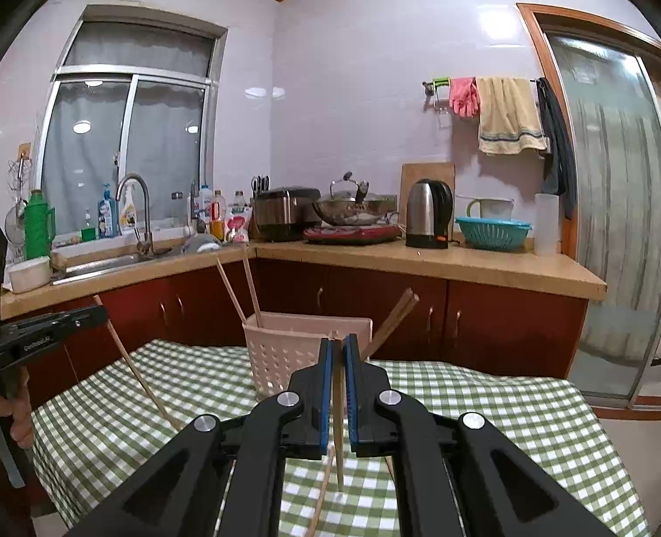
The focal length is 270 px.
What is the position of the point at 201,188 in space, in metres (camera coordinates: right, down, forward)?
(-0.720, -0.451, 1.343)

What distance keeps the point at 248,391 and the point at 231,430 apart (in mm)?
423

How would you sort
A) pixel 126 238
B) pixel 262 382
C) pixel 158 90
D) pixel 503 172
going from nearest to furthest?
1. pixel 262 382
2. pixel 503 172
3. pixel 126 238
4. pixel 158 90

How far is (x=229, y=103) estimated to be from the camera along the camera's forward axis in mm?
1399

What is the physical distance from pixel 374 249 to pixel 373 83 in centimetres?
99.8

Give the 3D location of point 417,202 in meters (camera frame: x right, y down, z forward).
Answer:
(0.287, -0.220, 0.845)

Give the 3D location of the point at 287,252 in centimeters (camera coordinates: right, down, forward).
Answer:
(-15.0, -5.5, 92.5)

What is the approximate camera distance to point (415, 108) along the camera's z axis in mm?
1090

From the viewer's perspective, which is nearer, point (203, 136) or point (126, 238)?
point (126, 238)

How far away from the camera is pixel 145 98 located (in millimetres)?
1110

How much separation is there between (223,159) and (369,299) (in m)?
1.275

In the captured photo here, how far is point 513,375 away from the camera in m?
0.530

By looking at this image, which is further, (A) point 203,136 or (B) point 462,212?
(A) point 203,136

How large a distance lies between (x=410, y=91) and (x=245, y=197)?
1015mm

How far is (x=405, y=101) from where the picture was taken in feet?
3.631

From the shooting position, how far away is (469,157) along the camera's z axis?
0.992m

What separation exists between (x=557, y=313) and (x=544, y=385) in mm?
187

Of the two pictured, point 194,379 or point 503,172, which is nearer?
point 194,379

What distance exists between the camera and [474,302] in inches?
22.76

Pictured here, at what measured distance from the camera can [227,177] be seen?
58.87 inches

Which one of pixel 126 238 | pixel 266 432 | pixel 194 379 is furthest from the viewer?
pixel 126 238

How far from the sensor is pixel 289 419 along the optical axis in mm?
71

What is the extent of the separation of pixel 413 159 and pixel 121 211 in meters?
1.470
